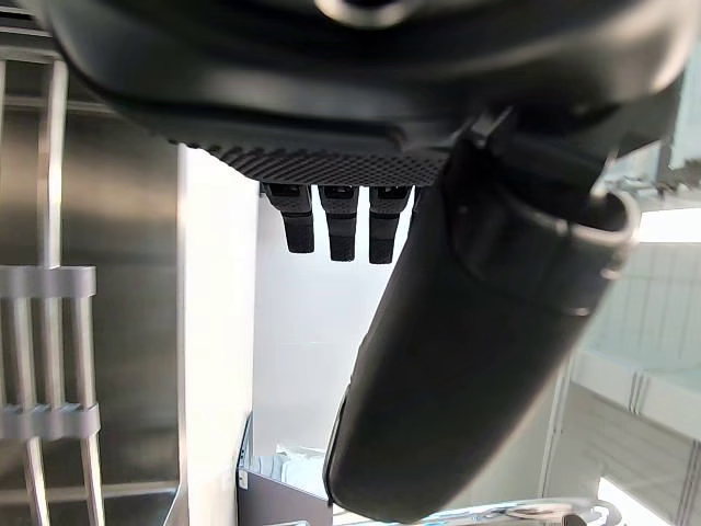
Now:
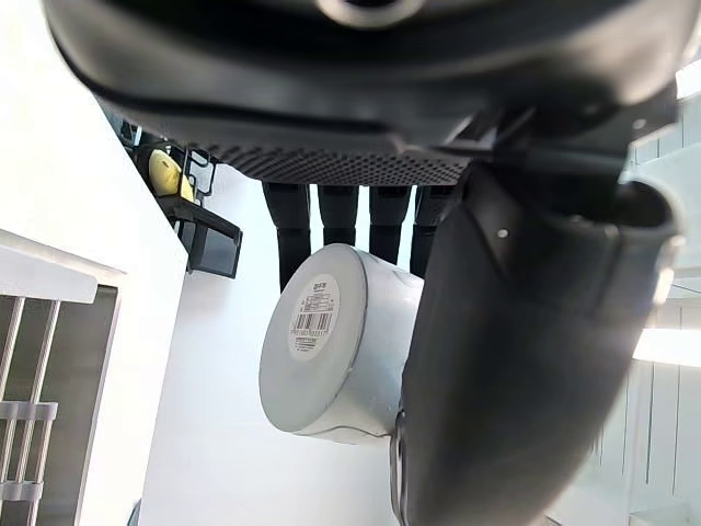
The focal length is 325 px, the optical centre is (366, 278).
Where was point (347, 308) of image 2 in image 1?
out of view
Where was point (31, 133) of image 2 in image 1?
out of view
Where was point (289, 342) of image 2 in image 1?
out of view
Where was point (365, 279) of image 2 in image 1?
out of view
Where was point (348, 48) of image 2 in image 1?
on the gripper
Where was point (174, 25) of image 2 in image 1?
on the gripper
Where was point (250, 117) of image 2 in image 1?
on the gripper
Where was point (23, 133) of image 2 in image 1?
out of view
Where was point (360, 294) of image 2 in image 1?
out of view
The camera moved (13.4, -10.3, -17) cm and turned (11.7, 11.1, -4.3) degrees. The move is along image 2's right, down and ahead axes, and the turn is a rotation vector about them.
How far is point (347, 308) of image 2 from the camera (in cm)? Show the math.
Match in image 1: out of view, so can't triangulate
Depth: about 10.0 cm
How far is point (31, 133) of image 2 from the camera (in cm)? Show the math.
Match in image 1: out of view, so can't triangulate
Depth: about 21.4 cm
